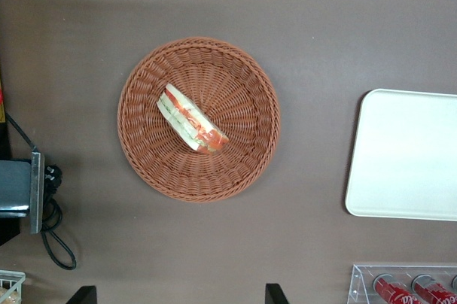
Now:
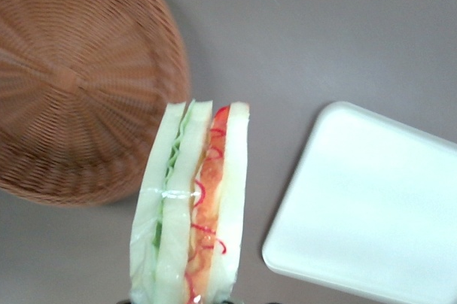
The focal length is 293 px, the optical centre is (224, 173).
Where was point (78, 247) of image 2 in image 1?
[221, 230]
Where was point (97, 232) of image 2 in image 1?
[232, 217]
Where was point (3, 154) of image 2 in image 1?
[172, 177]
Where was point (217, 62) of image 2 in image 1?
[288, 86]
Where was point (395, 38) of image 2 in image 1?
[400, 39]
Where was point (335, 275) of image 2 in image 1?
[402, 210]
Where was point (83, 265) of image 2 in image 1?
[225, 243]
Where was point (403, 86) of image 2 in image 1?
[415, 67]
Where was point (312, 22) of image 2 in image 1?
[342, 45]
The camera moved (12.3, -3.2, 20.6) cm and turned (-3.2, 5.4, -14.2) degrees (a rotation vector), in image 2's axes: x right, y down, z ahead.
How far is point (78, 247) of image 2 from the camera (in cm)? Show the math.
Same point in image 1: (221, 230)
Lens distortion: small
Without the rotation = (221, 230) rotated by (3.2, -5.4, 14.2) degrees = (182, 208)
Disparity in x = 182 - 78 = 104 px
Pixels from centre = 182 - 224 = -42 px
Depth = (focal length × move right - pixels from centre × move ahead) / disparity = (293 × 12.3 - (-42) × 20.6) / 104 = (3603.9 - (-865.2)) / 104 = 4469.1 / 104 = 43.0 cm
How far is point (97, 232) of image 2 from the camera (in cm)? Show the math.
Same point in image 1: (232, 217)
Lens distortion: small
Without the rotation = (232, 217) rotated by (3.2, -5.4, 14.2) degrees = (196, 198)
Disparity in x = 196 - 97 = 99 px
Pixels from centre = 196 - 224 = -28 px
Depth = (focal length × move right - pixels from centre × move ahead) / disparity = (293 × 12.3 - (-28) × 20.6) / 99 = (3603.9 - (-576.8)) / 99 = 4180.7 / 99 = 42.2 cm
